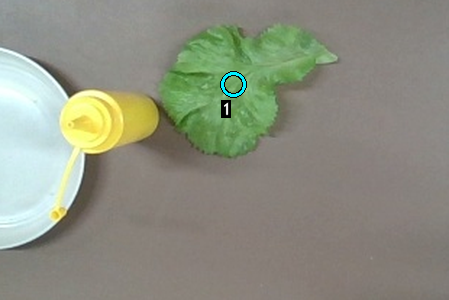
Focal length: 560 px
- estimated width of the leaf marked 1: 10.4 cm
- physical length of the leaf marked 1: 14.6 cm
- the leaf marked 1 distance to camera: 54.0 cm
